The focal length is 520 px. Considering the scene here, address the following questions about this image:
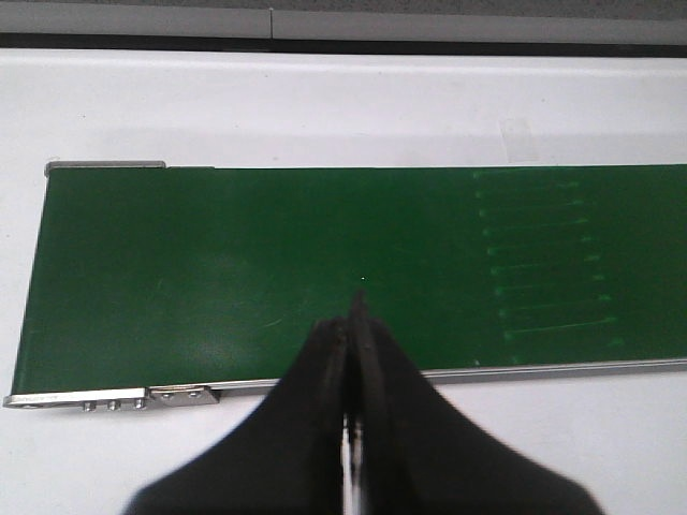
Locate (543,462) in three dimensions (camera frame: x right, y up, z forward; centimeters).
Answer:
(14.3, -16.4, 38.1)

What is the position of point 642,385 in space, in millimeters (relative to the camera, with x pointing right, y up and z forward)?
(230, -118, 411)

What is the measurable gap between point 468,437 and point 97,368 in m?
0.301

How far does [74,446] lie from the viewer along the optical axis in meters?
0.353

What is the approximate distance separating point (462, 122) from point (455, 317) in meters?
0.219

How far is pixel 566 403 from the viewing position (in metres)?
0.399

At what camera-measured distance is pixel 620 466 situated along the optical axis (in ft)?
1.261

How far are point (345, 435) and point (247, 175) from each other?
0.980 ft

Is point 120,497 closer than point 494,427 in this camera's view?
Yes

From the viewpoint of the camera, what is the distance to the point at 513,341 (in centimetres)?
34.5

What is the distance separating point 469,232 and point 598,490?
0.673 feet

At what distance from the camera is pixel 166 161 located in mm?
445

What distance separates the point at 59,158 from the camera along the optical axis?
0.435 m

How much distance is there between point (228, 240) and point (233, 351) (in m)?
0.074

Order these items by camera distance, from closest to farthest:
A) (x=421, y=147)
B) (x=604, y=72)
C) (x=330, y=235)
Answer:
(x=330, y=235) < (x=421, y=147) < (x=604, y=72)

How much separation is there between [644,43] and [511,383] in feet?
1.271

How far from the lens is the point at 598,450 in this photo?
1.270ft

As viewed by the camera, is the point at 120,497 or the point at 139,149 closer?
the point at 120,497

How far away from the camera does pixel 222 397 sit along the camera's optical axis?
0.373 meters

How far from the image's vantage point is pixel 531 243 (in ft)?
1.232

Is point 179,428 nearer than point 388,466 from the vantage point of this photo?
No

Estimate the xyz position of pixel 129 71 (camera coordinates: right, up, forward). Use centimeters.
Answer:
(-19.3, 14.6, 47.6)

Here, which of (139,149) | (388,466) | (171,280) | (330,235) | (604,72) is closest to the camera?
(388,466)
